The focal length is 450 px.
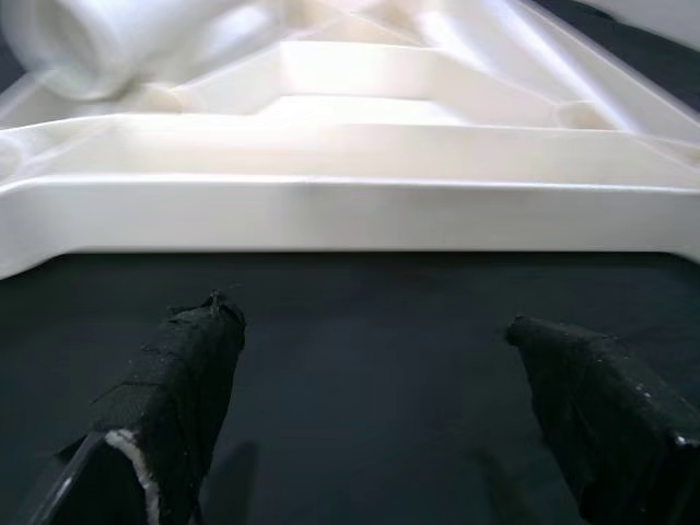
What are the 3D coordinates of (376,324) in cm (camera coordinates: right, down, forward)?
(0.8, 2.1, 14.6)

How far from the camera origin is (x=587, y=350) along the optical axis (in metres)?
0.08

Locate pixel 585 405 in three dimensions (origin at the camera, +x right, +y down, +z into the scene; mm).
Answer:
(39, 24, 74)

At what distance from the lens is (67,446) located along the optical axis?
0.06 m

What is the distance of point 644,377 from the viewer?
0.07 meters

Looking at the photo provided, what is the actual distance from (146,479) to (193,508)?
17 mm

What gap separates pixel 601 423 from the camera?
70mm

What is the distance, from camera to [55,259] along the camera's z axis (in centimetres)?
15.7

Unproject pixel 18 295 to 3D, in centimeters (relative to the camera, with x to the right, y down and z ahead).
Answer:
(-11.0, 1.2, 14.5)

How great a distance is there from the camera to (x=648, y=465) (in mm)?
62

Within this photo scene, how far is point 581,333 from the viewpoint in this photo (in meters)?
0.08

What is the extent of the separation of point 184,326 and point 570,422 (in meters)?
0.07

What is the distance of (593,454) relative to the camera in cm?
7.2

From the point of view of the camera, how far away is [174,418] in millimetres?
64
